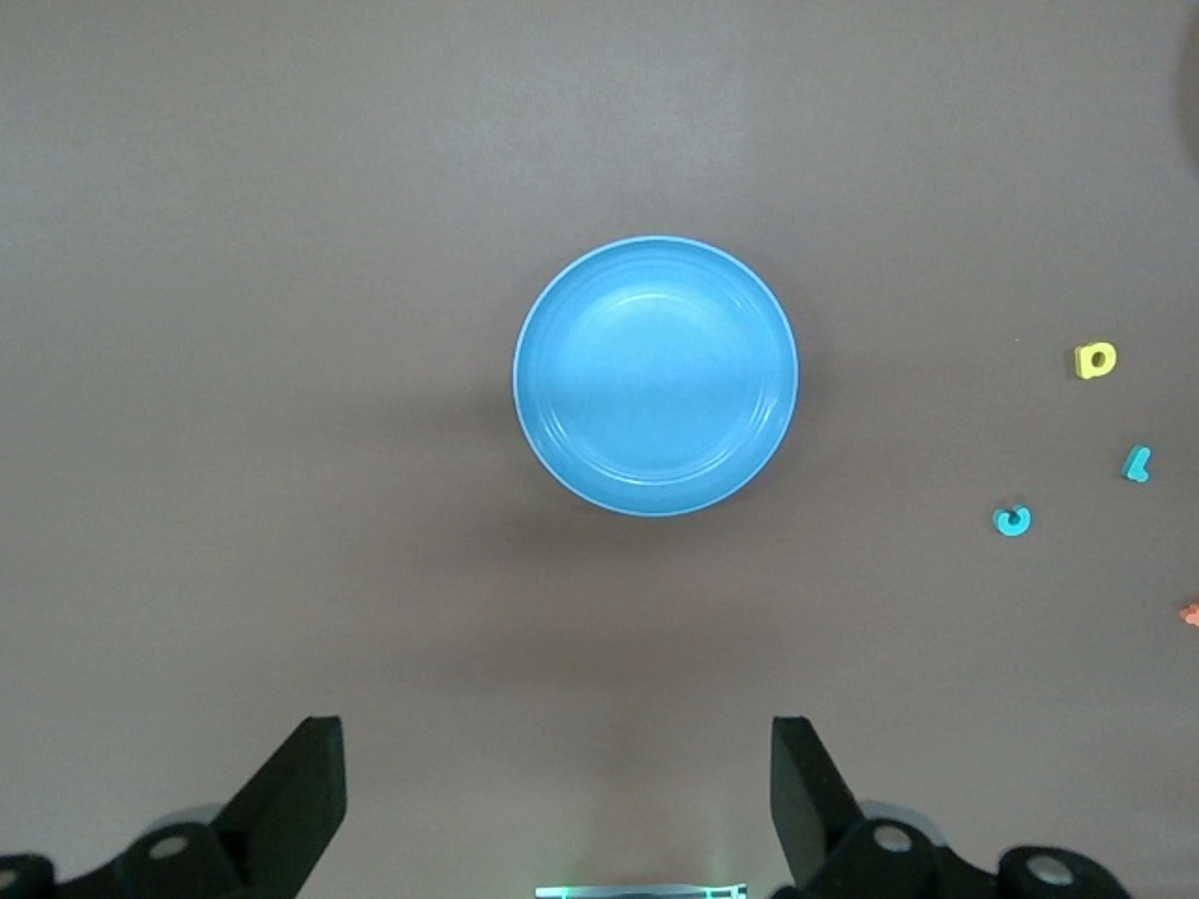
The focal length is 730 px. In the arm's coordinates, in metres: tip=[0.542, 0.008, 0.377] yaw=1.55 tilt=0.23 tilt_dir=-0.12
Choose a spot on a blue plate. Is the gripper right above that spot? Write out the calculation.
Blue plate: at (656, 369)
Spot straight below the gripper: (601, 382)
Gap right in the image ~ 0.040 m
Gap up in the image ~ 0.008 m
Image right, in the arm's axes = (cos(yaw), sin(yaw)) = (cos(1.55), sin(1.55)) = (0.021, 1.000)
Image up, in the arm's axes = (-sin(yaw), cos(yaw)) = (-1.000, 0.021)
Move = gap right * image right + gap up * image up = 0.040 * (0.021, 1.000) + 0.008 * (-1.000, 0.021) = (-0.007, 0.040) m
Target = tip + move = (0.542, 0.008) + (-0.007, 0.040) = (0.535, 0.048) m
Distance to move = sqrt((-0.007)**2 + 0.040**2) = 0.041 m
Lined up (within 0.02 m)? 0.041 >= 0.02, so no
